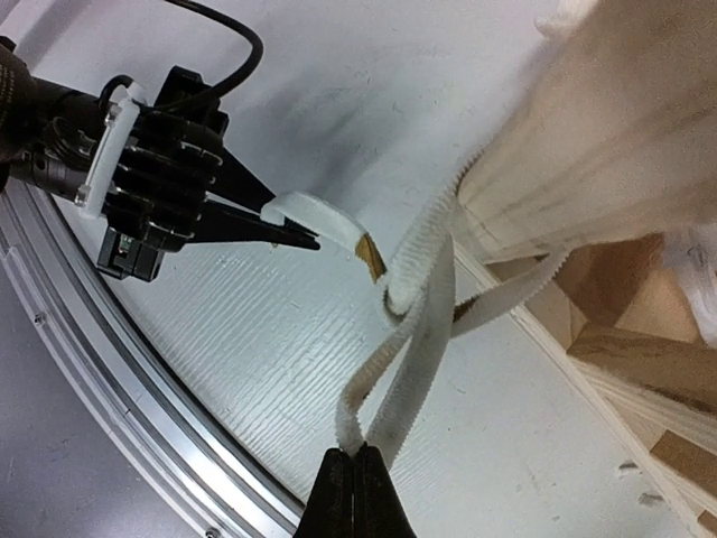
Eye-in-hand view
Quick sanity check: point (132, 17) more than 10 cm out from the camera?
Answer:
Yep.
Along the viewing direction, how far away is point (217, 249)?
Answer:
Approx. 27 cm.
How far does point (132, 17) sit from point (437, 179)?
Answer:
Approx. 34 cm.
